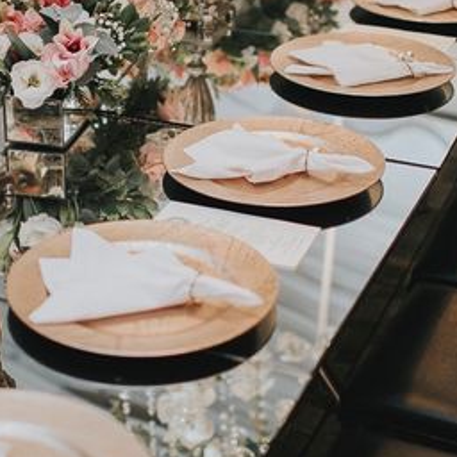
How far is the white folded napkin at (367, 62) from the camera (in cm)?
188.7
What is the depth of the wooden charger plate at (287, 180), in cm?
150.6
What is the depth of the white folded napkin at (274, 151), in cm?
151.4
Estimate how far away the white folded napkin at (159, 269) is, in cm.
120.2
